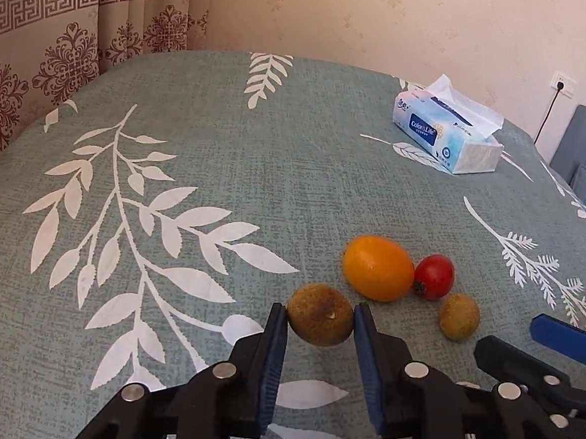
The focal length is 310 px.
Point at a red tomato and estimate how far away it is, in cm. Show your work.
Position in the image: (433, 281)
Edges: (433, 254), (433, 299)
Size in pixels = 299 - 254 = 45 px
True size ≈ 2.8 cm
Depth = focal length × true size / size in pixels = 310 × 2.8 / 45 = 19.3 cm
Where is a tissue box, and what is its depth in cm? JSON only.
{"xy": [447, 134], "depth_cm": 30.7}
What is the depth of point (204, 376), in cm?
7.2
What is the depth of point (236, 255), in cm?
18.6
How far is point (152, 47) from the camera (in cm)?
55.4
